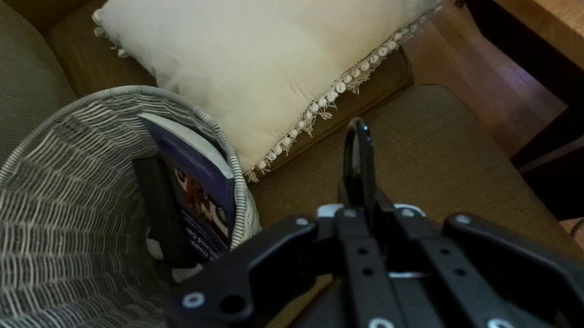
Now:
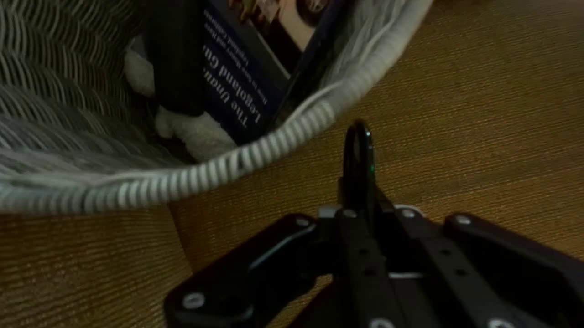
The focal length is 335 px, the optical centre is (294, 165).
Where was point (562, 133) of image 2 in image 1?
[449, 202]
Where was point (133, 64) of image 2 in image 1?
[150, 244]
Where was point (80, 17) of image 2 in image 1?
[116, 232]
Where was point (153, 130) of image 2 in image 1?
[172, 279]
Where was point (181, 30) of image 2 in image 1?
[170, 225]
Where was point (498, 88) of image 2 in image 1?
[394, 182]
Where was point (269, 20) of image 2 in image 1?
[209, 219]
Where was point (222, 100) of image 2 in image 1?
[204, 255]
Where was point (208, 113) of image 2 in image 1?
[199, 264]
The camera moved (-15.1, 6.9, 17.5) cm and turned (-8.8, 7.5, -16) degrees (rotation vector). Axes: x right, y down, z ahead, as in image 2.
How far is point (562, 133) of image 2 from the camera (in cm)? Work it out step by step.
Match in image 1: (449, 202)
Lens distortion: small
With the camera's turn undone = (449, 202) rotated by (8.8, -7.5, 16) degrees = (389, 183)
Parallax in x = 389 − 562 = -173 px
Pixels from centre = 389 − 294 = 95 px
Depth = (focal length × move right − pixels from centre × move ahead) / parallax = (335 × (-15.1) − 95 × 17.5) / (-173) = (-5058.5 − 1662.5) / (-173) = -6721 / (-173) = 38.8 cm
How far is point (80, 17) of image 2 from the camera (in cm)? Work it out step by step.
Match in image 1: (116, 232)
Lens distortion: small
With the camera's turn undone = (116, 232) rotated by (8.8, -7.5, 16) degrees = (52, 122)
Parallax in y = 122 − 17 = 105 px
Pixels from centre = 122 − 165 = -43 px
Depth = (focal length × move down − pixels from centre × move ahead) / parallax = (335 × 6.9 − (-43) × 17.5) / 105 = (2311.5 − (-752.5)) / 105 = 3064 / 105 = 29.2 cm
